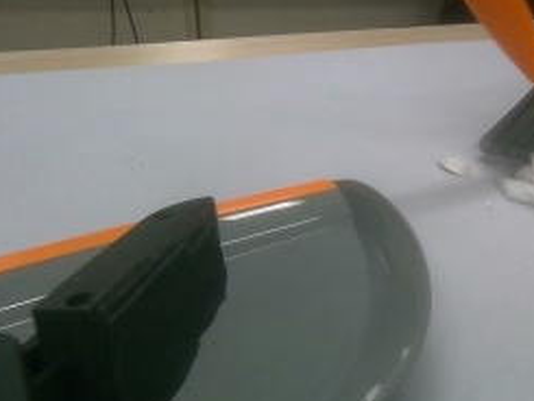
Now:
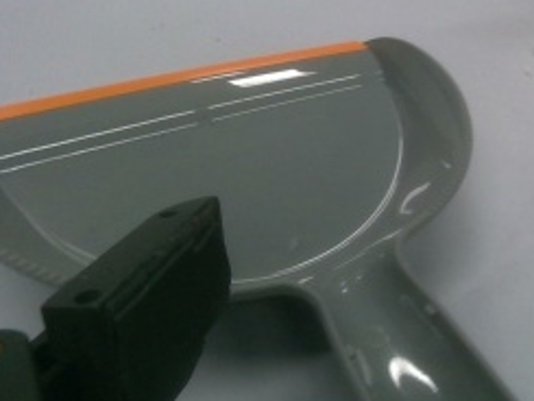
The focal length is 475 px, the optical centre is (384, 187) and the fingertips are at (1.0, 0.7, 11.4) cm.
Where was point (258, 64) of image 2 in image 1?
[239, 205]
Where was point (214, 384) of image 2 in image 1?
out of view
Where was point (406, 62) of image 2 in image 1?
[372, 205]
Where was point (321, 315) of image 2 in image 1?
out of view
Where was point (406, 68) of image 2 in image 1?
[372, 212]
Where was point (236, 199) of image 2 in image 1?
[207, 358]
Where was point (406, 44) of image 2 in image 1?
[366, 186]
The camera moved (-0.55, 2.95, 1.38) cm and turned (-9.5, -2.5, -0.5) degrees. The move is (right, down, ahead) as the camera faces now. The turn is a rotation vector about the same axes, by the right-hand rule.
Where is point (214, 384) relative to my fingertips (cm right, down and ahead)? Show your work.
In image 1: out of view, so can't triangulate
Depth by eye ≈ 13.2 cm
Right of the camera = (x - centre x) * depth / focal length = (214 - 384) * 13.2 / 475 = -4.7 cm
Down from the camera = (y - centre y) * depth / focal length = (384 - 187) * 13.2 / 475 = 5.5 cm
Offset = (right, down, depth) - fingertips = (-4.7, 5.5, 13.2) - (1.0, 0.7, 11.4) = (-5.7, 4.8, 1.8) cm
Between the fingers? no
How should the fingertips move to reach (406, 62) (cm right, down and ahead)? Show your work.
In image 1: (372, 205)
Lens distortion: small
Corrected for the turn = (372, 205) rotated by (9.5, 2.5, 0.5) degrees = (393, 126)
Shift in y = 126 - 62 = 64 px
Pixels from centre = 126 - 187 = -61 px
Depth = (focal length * move down - pixels from centre * move ahead) / shift = (475 * 2.95 - (-61) * 1.38) / 64 = (1401.25 - (-84.18)) / 64 = 1485.43 / 64 = 23.2 cm
Right of the camera = (x - centre x) * depth / focal length = (406 - 384) * 23.2 / 475 = 1.1 cm
Down from the camera = (y - centre y) * depth / focal length = (62 - 187) * 23.2 / 475 = -6.1 cm
Offset = (right, down, depth) - fingertips = (1.1, -6.1, 23.2) - (1.0, 0.7, 11.4) = (0.1, -6.8, 11.8) cm
Between the fingers? no
